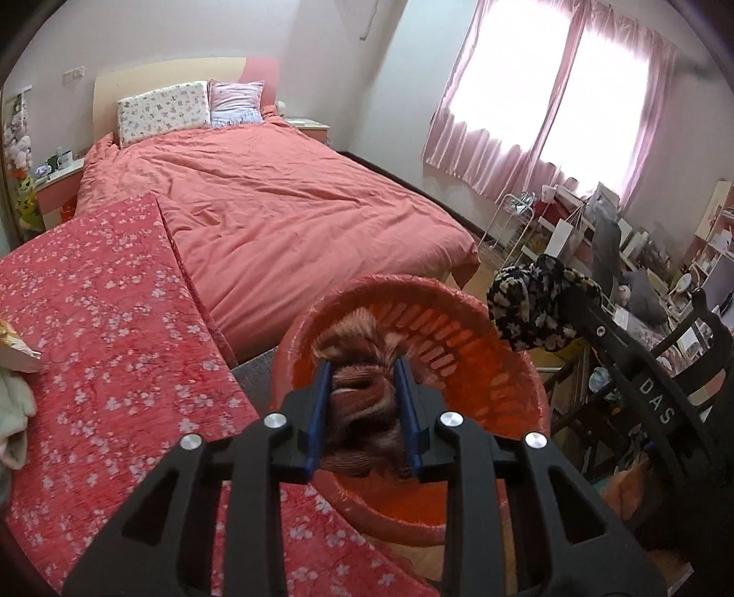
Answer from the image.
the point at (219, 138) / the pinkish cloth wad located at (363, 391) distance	171 centimeters
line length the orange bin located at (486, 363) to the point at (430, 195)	237 centimeters
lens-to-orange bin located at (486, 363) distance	31 centimeters
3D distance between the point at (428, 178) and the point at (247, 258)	216 centimeters
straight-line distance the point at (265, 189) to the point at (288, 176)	17 centimeters
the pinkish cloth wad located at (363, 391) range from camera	10 centimeters
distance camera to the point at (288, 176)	104 centimeters
